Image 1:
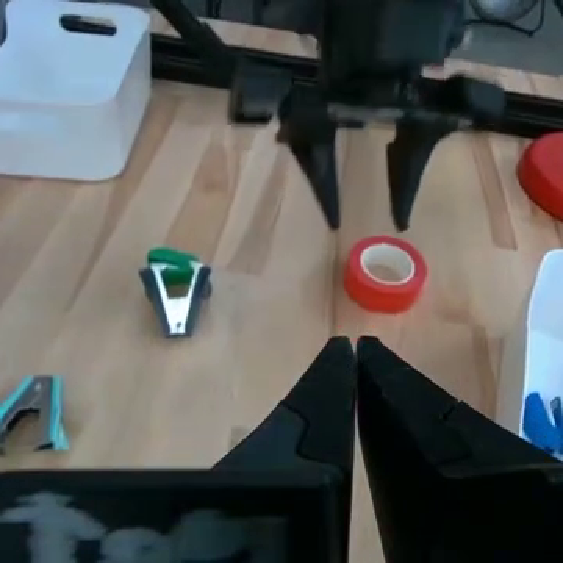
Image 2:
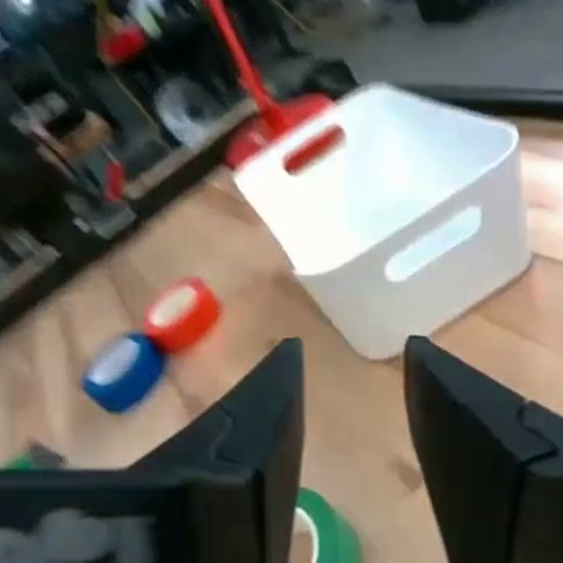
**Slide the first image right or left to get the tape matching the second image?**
left

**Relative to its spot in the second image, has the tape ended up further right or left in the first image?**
right

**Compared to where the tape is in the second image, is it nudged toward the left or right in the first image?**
right

